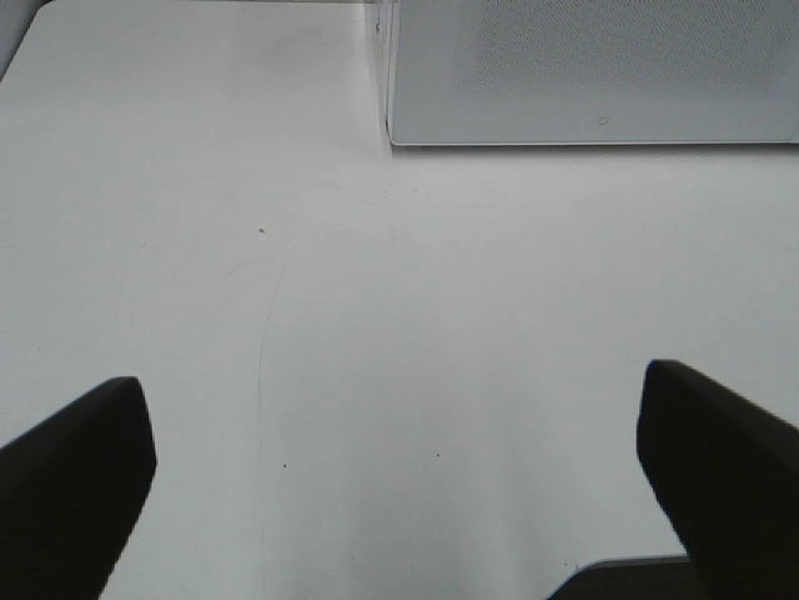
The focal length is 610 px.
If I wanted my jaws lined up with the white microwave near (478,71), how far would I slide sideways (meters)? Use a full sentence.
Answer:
The side offset from the fingertips to the white microwave near (478,71) works out to 0.068 meters to the right.
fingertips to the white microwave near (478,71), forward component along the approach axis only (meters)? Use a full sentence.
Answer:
The remaining forward travel before the fingers are even with the white microwave near (478,71) is 0.392 meters.
